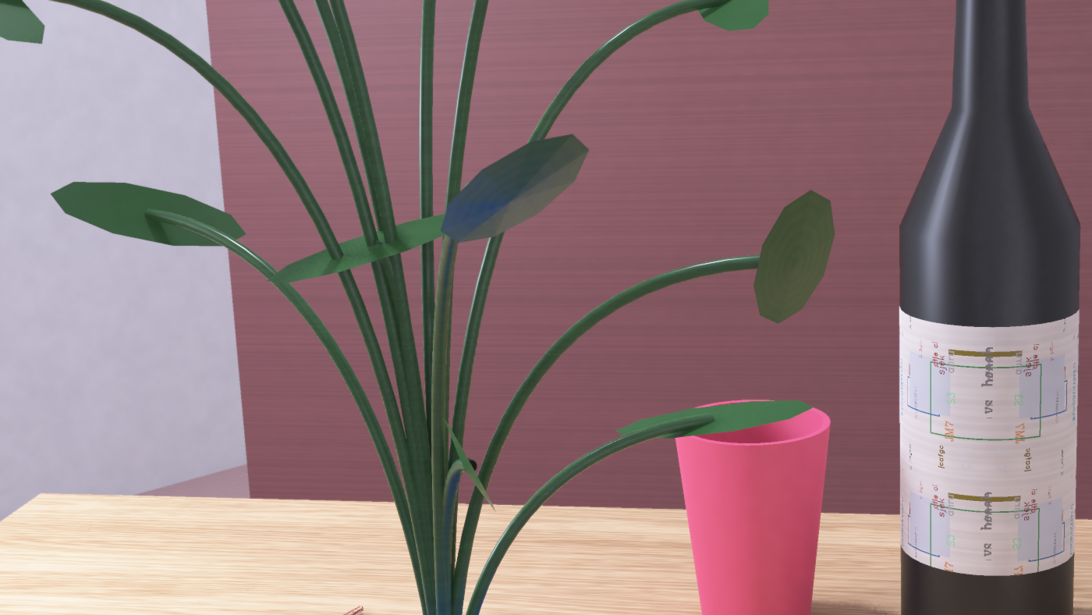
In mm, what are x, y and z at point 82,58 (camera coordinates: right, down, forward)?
(-931, -499, 3658)

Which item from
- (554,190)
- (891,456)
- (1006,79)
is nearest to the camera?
(554,190)

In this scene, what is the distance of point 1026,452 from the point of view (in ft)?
2.528

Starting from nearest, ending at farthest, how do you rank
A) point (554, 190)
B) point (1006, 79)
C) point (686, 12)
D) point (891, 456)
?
point (554, 190)
point (686, 12)
point (1006, 79)
point (891, 456)

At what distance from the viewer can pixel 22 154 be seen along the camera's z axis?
360.5 centimetres

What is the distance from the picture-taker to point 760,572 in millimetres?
814

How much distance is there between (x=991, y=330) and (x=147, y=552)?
0.470 m

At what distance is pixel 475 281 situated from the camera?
4.470 feet

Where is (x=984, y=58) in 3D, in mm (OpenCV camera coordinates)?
(182, -103, 756)

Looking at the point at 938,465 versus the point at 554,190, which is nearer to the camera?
the point at 554,190

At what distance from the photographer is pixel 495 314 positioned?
136.5 cm

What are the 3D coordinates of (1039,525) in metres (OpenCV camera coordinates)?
(0.211, 0.093, 0.780)

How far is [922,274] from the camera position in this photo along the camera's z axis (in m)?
0.771

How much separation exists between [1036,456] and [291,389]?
2.492 ft

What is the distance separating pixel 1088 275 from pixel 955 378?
1.779ft

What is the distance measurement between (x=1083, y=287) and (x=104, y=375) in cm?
283.7

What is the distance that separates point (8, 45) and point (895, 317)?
265.0cm

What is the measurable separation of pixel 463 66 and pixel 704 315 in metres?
0.827

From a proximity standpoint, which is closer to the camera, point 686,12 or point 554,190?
point 554,190

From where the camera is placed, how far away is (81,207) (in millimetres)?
620

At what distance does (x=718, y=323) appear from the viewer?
1.331m

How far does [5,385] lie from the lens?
365.1 centimetres
